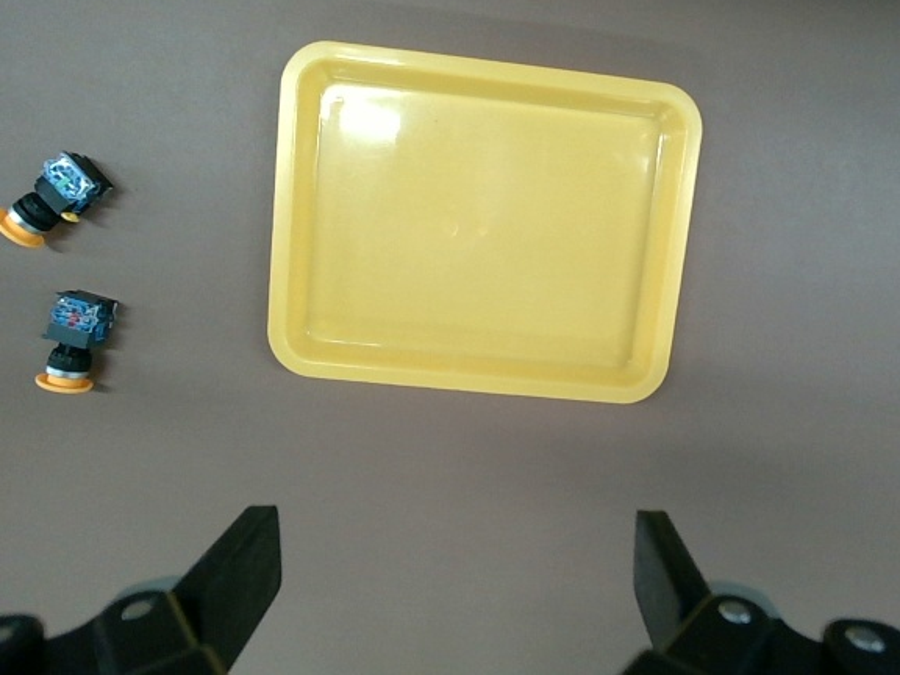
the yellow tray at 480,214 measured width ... 13.0 in
